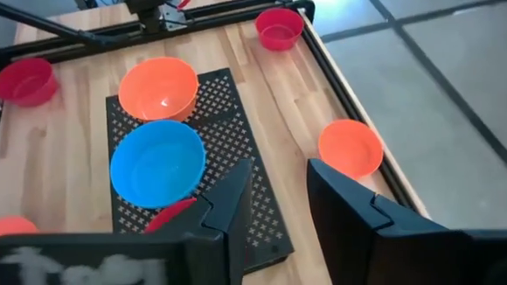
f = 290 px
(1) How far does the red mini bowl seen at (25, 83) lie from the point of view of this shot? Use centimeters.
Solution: 65.1 centimeters
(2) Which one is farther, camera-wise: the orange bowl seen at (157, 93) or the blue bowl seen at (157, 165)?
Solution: the orange bowl
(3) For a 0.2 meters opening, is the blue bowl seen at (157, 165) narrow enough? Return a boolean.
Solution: true
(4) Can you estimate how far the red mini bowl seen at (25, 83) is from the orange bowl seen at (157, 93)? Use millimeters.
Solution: 407 millimeters
